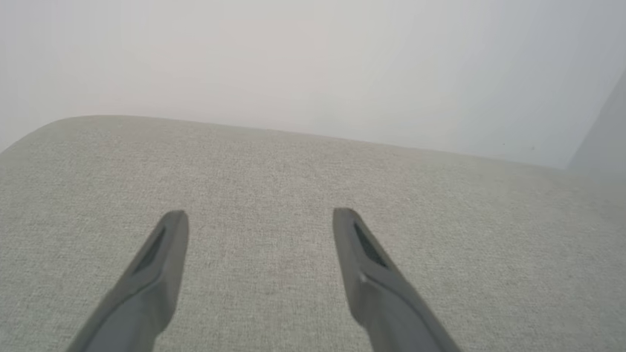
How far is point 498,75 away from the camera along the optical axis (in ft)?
2.37

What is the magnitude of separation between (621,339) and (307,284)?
24.0cm

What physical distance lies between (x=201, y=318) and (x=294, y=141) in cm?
29.1

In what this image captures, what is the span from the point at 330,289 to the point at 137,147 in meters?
0.28

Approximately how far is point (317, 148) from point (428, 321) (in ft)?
1.33

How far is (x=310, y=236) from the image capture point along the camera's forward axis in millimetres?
317

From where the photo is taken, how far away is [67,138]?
417mm

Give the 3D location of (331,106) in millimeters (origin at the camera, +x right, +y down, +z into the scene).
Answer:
(33, -140, 719)

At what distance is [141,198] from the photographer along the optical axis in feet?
1.07

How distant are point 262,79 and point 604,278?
21.78 inches

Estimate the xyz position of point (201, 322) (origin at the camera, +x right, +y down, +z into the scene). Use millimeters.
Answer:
(-73, 96, 234)

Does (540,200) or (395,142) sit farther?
(395,142)

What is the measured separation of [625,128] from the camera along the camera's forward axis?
82.1cm

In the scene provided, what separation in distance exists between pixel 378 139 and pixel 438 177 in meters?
0.32

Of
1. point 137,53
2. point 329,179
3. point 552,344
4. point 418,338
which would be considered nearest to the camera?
point 418,338

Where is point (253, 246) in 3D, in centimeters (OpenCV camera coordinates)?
(-4.9, 5.7, 29.7)

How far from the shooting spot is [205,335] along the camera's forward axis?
229 millimetres

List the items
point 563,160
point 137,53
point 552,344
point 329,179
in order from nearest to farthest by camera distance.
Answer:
point 552,344
point 329,179
point 137,53
point 563,160

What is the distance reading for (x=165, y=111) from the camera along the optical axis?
2.254ft

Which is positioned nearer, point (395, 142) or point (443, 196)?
point (443, 196)

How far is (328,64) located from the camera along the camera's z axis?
67.4 centimetres

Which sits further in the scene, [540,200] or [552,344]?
[540,200]

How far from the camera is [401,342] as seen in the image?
7.1 cm
